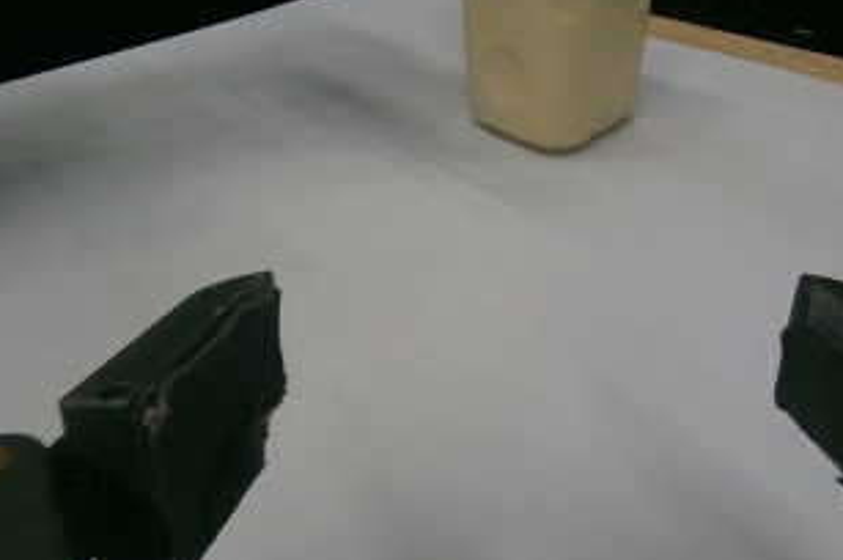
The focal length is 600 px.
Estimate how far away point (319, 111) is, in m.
0.396
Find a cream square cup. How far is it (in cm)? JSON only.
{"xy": [556, 34], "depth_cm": 28.8}
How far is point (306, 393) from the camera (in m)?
0.219
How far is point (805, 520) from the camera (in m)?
0.173
